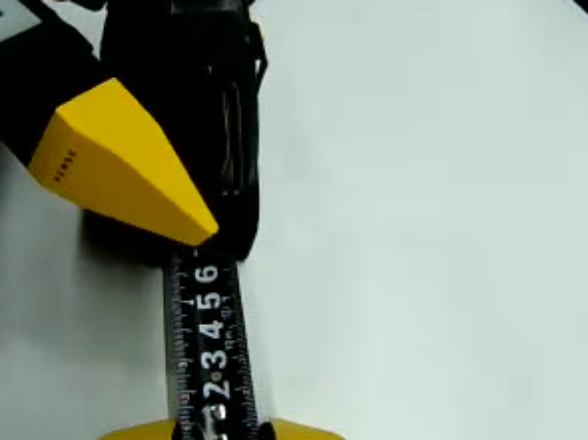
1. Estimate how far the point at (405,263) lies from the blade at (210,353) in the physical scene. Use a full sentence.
The actual distance between the blade at (210,353) and the point at (405,263) is close to 8.6 cm.
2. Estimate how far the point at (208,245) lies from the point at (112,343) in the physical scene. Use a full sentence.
The actual distance between the point at (112,343) and the point at (208,245) is close to 5.0 cm.
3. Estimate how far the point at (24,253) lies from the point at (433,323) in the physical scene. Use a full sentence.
The actual distance between the point at (433,323) and the point at (24,253) is close to 16.6 cm.
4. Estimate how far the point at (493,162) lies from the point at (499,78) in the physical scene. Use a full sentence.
The actual distance between the point at (499,78) and the point at (493,162) is close to 7.6 cm.
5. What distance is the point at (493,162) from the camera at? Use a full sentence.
From where the picture was taken, the point at (493,162) is about 19.9 cm away.
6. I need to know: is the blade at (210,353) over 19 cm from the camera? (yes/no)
No.
